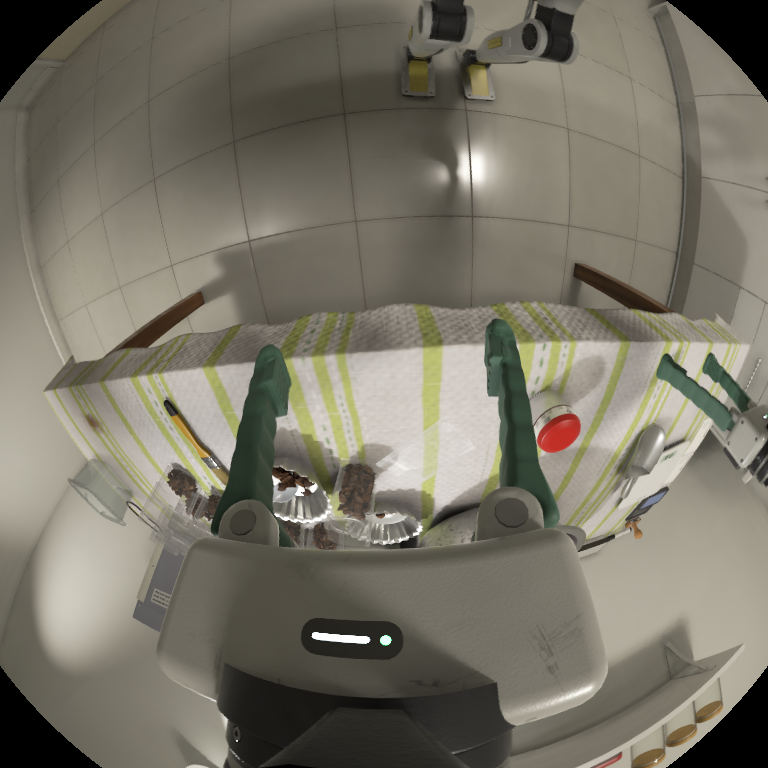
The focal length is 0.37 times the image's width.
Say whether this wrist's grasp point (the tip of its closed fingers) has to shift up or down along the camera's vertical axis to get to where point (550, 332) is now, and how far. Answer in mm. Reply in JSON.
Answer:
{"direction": "up", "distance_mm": 43}

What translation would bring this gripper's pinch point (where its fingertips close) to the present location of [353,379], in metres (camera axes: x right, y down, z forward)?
(-0.034, 0.015, 0.146)

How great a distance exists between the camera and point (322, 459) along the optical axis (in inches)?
15.83

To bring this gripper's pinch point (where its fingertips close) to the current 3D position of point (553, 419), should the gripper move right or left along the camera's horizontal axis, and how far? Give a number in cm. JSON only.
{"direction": "right", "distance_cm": 19.5}

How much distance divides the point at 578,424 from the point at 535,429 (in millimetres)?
55

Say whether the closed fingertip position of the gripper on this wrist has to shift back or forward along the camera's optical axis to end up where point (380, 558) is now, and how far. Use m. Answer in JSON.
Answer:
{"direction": "back", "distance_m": 0.123}

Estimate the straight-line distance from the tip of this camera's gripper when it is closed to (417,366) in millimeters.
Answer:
140

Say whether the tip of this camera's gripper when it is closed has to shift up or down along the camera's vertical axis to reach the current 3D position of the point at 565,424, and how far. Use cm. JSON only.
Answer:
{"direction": "down", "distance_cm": 6.6}

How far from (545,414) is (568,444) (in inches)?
2.12

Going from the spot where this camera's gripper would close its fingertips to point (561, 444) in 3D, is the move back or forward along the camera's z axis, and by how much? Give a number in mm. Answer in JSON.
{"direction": "forward", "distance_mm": 122}

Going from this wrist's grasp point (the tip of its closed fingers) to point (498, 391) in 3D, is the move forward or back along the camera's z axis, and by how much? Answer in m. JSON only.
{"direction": "back", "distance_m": 0.036}

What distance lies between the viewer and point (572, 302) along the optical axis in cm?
100.3

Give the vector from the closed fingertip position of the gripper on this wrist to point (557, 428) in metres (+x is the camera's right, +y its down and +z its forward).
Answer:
(0.199, 0.071, 0.109)

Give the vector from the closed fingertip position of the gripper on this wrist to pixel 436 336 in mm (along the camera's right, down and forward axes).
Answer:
(59, -33, 136)

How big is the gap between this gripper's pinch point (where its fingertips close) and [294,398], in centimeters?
19.9

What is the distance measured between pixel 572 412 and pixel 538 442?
5.5cm

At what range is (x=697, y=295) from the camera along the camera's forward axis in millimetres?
692

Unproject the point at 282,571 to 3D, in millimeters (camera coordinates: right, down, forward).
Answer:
(-22, 40, 50)

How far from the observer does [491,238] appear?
885 millimetres

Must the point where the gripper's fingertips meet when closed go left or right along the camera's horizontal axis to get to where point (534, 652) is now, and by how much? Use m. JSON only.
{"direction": "right", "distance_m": 0.027}
